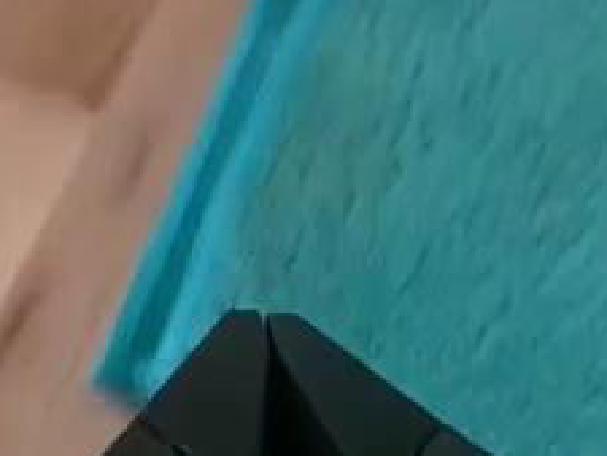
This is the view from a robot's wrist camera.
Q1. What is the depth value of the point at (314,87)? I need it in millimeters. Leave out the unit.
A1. 178

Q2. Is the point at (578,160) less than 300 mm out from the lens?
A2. Yes

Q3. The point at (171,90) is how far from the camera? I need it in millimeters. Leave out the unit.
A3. 177

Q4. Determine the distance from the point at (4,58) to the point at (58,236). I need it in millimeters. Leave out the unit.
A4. 42

